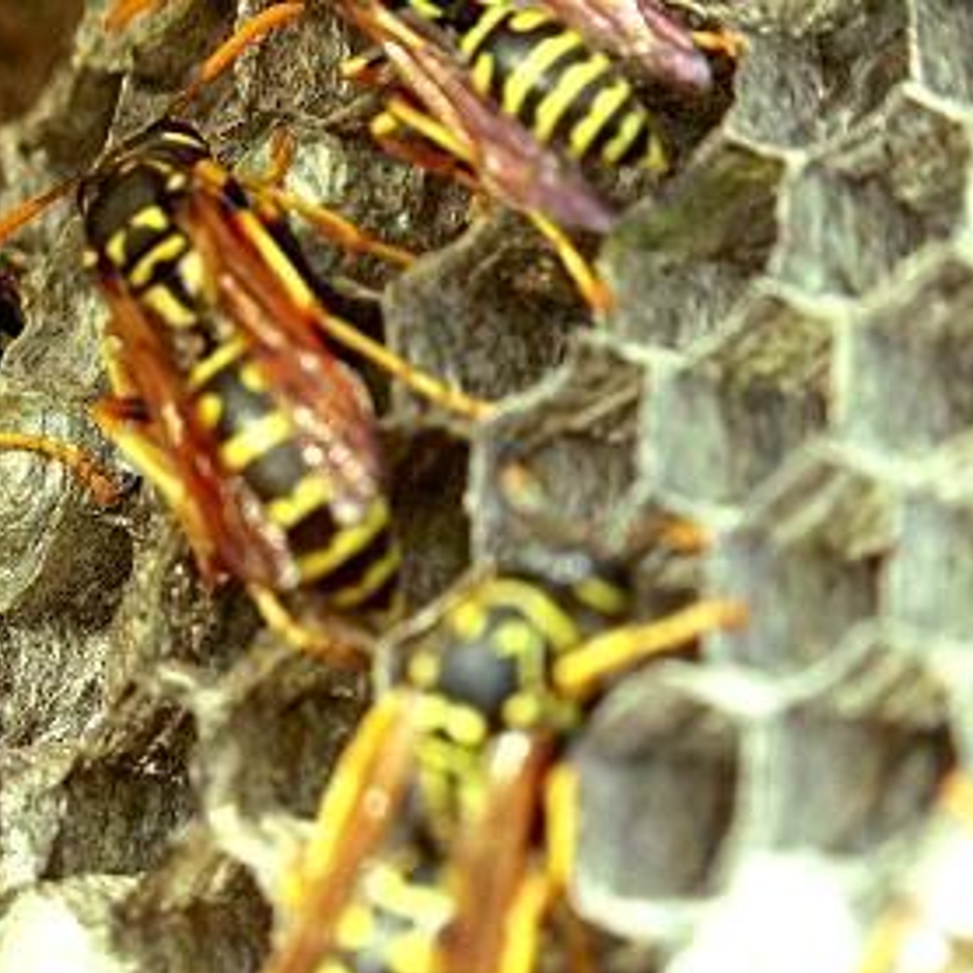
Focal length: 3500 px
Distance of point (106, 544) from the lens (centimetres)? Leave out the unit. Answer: 10.4
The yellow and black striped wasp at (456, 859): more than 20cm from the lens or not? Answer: nope
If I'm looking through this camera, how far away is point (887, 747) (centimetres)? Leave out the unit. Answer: 8.1
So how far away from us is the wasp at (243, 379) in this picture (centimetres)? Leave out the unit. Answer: 9.2
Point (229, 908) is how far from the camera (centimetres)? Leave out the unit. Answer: 9.4
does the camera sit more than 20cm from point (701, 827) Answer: nope
